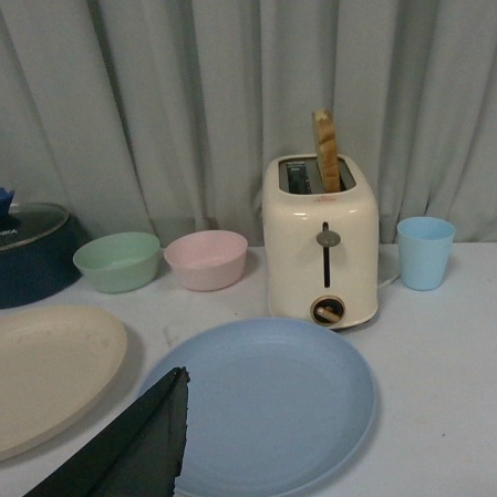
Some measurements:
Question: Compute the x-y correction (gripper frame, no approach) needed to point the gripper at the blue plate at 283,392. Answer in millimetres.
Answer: You'd move 40 millimetres to the left and 257 millimetres down.

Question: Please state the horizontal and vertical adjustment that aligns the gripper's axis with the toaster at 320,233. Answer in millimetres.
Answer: To center the toaster at 320,233 on the tool axis, the gripper moves 3 millimetres to the left and 122 millimetres down.

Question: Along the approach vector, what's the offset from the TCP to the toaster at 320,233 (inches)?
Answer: The toaster at 320,233: 13.1 inches.

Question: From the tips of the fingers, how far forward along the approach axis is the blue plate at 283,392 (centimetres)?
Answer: 24.6 centimetres or so.

